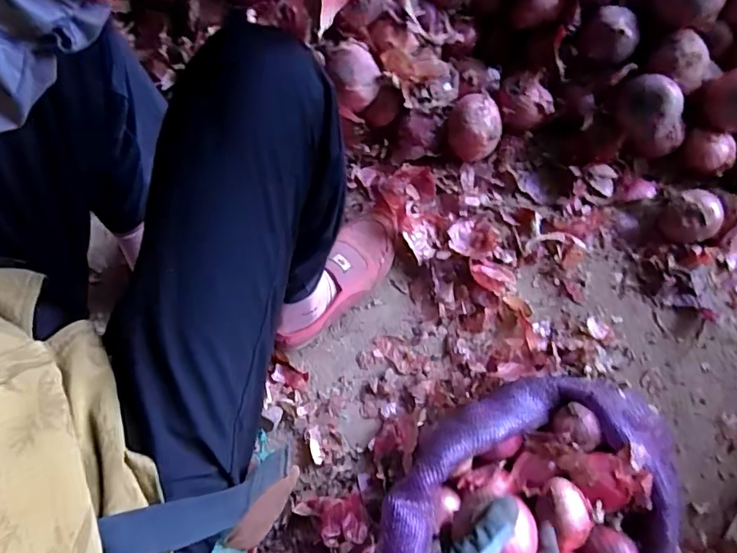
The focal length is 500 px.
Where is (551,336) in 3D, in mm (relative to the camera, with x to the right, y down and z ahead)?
(265, 87, 718)

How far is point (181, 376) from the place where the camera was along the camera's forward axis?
1.111ft

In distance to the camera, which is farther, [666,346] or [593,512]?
[666,346]

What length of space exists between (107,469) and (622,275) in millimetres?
709

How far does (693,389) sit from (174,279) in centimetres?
73.3

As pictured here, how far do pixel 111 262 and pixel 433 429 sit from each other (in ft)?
1.728

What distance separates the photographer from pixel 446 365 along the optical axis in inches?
28.01

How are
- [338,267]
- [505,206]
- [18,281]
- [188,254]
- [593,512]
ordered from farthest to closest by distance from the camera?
[505,206] → [338,267] → [593,512] → [18,281] → [188,254]

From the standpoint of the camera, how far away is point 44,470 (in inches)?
9.73

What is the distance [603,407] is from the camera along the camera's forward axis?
24.59 inches

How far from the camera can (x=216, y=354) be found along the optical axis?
1.128 ft

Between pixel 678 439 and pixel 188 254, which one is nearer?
pixel 188 254

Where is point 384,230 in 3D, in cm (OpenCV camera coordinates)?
(2.4, -6.8, 72.6)

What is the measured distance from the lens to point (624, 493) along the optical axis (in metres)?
0.580

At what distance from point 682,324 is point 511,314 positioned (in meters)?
0.250

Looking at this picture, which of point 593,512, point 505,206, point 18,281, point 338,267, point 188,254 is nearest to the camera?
point 188,254

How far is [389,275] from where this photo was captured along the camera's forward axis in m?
0.744

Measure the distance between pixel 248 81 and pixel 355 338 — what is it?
0.480 meters

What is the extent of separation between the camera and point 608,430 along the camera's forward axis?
1.993 ft

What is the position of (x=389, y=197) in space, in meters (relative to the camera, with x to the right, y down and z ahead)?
(0.030, -0.112, 0.704)

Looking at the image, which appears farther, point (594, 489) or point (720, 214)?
point (720, 214)

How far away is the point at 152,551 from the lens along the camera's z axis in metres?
0.310

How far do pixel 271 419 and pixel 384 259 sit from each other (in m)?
0.273
